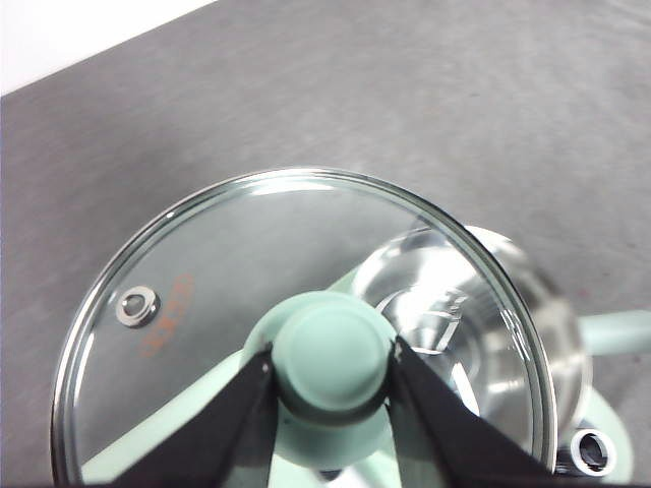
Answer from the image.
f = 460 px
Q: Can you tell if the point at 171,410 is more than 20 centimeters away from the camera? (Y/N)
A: N.
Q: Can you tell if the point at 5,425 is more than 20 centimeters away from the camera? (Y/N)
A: Y.
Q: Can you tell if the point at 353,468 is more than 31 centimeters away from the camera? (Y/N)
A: N.
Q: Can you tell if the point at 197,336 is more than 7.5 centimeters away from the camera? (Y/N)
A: Y.
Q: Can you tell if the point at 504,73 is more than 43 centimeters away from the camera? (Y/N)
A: Y.
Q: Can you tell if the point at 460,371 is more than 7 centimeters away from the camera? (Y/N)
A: Y.
